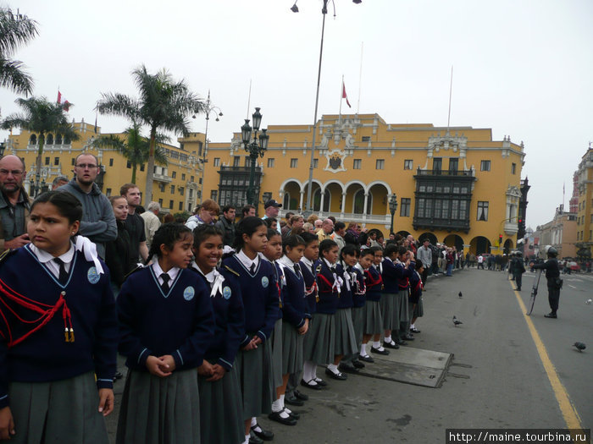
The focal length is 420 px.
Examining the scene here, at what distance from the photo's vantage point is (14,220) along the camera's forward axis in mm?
3426

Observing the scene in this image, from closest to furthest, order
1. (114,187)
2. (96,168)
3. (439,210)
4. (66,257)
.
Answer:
(66,257)
(96,168)
(439,210)
(114,187)

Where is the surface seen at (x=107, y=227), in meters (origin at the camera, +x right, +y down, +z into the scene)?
(-1.86, 0.05, 4.11)

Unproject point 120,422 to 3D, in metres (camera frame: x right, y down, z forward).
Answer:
(-1.13, 1.29, 2.69)

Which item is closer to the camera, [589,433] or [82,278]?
[82,278]

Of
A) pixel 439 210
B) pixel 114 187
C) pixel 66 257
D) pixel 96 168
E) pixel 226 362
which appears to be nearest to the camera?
pixel 66 257

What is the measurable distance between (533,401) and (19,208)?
231 inches

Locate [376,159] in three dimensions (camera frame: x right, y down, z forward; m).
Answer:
(8.88, -6.95, 46.47)

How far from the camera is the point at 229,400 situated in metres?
3.01

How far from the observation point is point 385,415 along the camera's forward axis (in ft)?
14.4

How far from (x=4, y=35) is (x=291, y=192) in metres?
38.0

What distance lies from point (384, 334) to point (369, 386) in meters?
2.55

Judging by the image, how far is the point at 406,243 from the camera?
10984 mm

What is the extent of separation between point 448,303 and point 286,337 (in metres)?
10.5

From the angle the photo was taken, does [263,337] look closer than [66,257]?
No

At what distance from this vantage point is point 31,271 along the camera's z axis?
6.94 feet

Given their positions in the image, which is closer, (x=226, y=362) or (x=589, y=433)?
(x=226, y=362)

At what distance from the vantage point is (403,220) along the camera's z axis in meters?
45.4

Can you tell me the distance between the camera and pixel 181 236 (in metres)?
2.77

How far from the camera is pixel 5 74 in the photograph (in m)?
16.8

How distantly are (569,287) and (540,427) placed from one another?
24329 millimetres

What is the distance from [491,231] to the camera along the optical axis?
42.4 metres

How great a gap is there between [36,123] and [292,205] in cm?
2842
